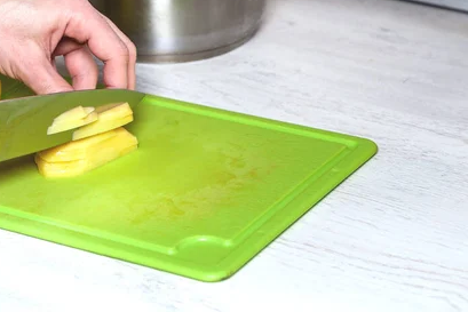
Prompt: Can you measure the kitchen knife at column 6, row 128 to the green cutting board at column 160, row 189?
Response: about 0.11 m

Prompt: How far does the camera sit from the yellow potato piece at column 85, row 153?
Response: about 1.10 m

